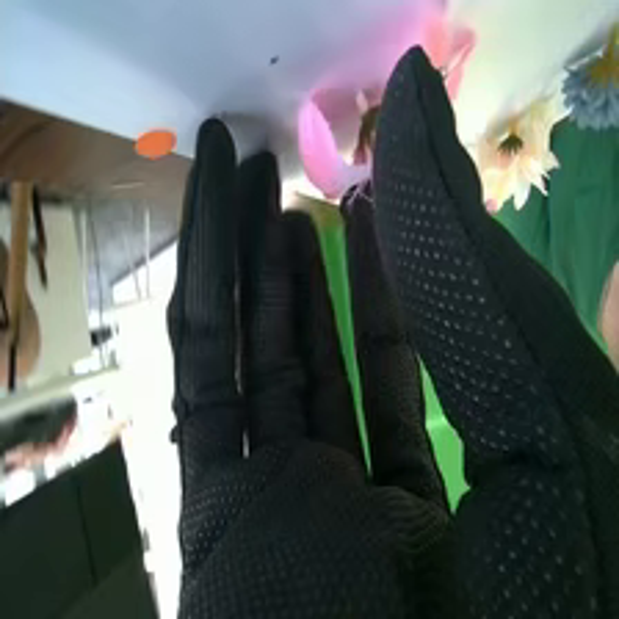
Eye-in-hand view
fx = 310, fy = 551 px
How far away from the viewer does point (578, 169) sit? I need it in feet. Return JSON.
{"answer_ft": 2}

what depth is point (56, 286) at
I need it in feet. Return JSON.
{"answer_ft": 5}

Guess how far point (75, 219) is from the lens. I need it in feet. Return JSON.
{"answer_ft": 6}

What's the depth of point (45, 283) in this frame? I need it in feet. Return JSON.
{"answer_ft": 5}

